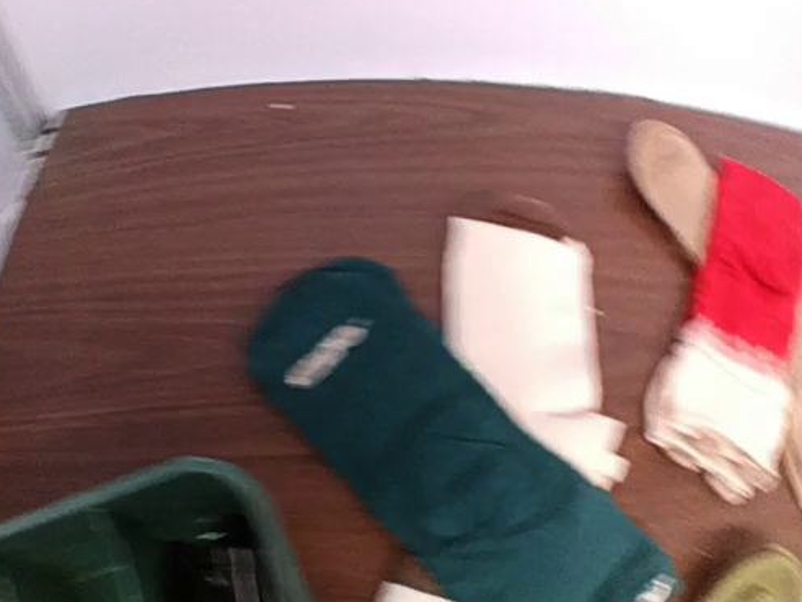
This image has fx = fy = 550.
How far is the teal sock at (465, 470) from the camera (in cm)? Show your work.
True span ≈ 7.9 cm
Edge pixels: (396, 538), (514, 422)
Span in the image = sqrt((514 - 396)^2 + (538 - 422)^2) = 165 px
Distance = focal length * true span / span in the image = 550 * 7.9 / 165 = 26.3 cm
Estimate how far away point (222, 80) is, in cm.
38.6
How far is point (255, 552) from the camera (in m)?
0.215
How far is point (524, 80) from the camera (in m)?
0.409
